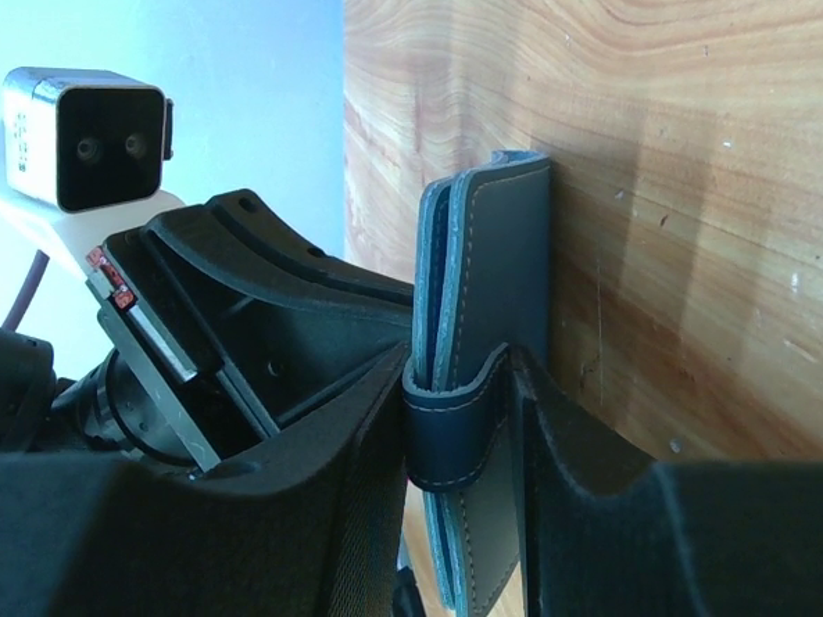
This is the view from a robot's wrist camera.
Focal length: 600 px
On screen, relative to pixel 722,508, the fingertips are higher.
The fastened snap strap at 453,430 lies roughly 3.3 centimeters from the fingertips.
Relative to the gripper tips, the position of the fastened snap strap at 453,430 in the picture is lower.
